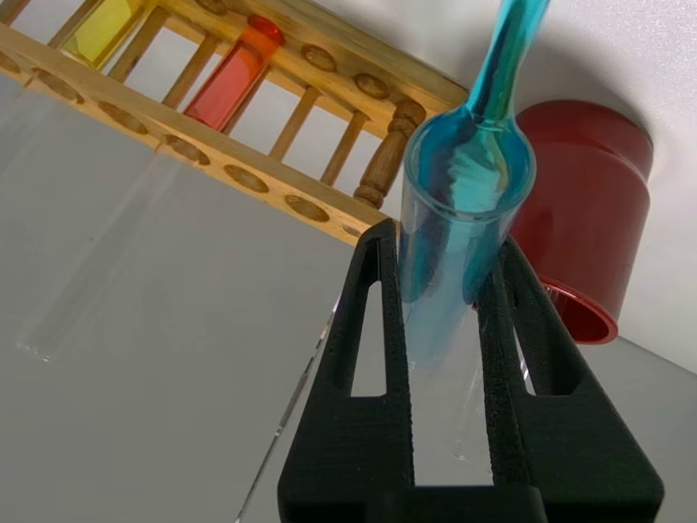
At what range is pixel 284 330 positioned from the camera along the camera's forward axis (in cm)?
42.9

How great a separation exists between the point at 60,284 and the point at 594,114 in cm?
38.8

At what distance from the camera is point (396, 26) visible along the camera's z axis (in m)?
0.229

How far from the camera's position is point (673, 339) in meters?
0.426

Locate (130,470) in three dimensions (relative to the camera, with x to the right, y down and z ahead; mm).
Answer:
(-160, 154, 395)

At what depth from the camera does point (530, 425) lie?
0.243 ft

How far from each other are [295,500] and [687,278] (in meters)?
0.342

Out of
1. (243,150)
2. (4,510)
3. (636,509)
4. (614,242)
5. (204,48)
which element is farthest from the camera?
(4,510)

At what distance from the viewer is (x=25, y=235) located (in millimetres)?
411

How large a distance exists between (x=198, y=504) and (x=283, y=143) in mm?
285

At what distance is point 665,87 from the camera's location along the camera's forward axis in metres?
0.191

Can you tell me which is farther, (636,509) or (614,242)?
(614,242)

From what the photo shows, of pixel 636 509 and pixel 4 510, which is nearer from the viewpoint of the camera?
pixel 636 509

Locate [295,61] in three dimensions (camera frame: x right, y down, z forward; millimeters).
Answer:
(-27, -103, 266)

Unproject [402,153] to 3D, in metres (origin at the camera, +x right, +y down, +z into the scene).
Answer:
(0.027, -0.053, 0.249)

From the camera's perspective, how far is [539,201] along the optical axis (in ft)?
0.672

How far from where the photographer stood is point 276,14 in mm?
240

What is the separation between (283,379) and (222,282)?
0.092 meters

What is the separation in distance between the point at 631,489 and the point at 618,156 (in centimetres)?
17.8

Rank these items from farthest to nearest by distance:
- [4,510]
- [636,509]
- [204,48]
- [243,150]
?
1. [4,510]
2. [204,48]
3. [243,150]
4. [636,509]

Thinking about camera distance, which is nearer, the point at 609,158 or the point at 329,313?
the point at 609,158

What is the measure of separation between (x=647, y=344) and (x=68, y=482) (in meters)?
0.502

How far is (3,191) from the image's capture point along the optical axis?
1.360ft
